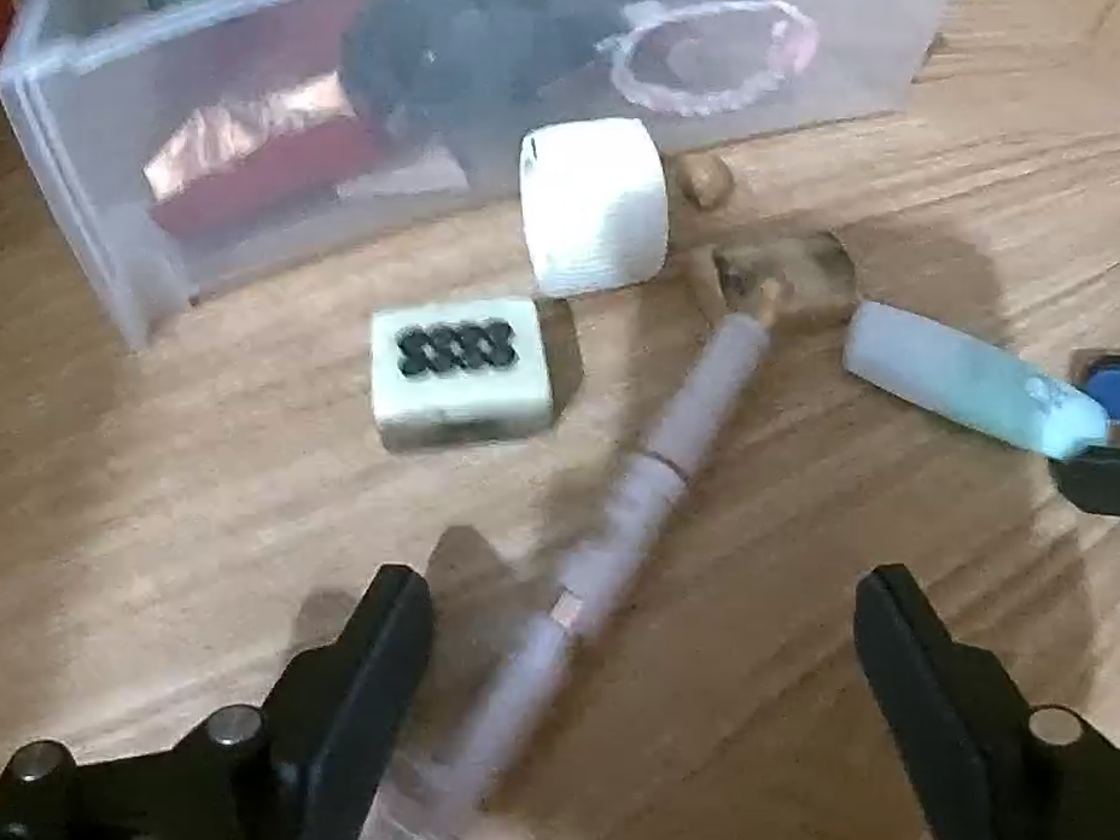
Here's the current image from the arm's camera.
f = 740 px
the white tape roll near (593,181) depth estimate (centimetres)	14.6
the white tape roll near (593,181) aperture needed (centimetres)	3.1
